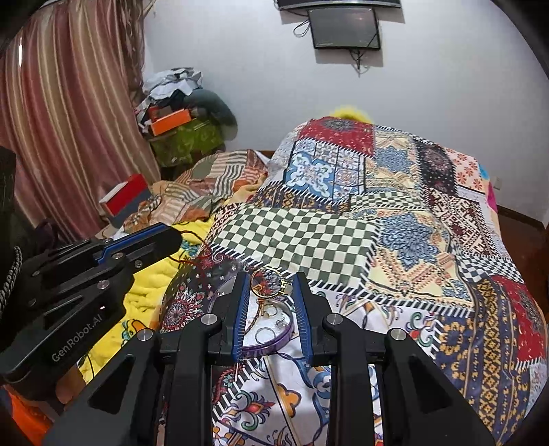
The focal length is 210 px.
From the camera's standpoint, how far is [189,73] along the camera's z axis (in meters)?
1.15

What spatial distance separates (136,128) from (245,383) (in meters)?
1.79

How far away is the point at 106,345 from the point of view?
0.948 feet

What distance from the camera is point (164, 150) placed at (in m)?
1.39

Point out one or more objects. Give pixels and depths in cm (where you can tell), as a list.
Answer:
- soft printed patchwork cloth bedspread (395, 240): 25.4 cm
- glossy translucent purple plastic tray (271, 344): 19.3 cm
- glossy gold metal bangle (266, 281)

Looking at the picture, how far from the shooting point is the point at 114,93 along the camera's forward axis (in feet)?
3.56

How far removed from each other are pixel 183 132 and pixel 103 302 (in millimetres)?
1454

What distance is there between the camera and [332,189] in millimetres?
511

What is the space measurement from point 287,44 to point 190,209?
1179 mm

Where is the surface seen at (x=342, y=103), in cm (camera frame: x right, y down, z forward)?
(47.7, -78.4, 112.2)

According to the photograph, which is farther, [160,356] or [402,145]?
[402,145]

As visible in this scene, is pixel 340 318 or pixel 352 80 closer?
pixel 340 318

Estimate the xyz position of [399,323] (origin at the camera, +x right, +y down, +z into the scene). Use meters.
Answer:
(0.149, 0.108, 0.187)

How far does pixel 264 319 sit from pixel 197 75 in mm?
1610

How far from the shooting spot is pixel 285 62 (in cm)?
106.0

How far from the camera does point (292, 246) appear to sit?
302 millimetres

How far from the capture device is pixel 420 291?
0.20 meters

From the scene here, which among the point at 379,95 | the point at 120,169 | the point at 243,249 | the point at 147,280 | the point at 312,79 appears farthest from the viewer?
the point at 120,169
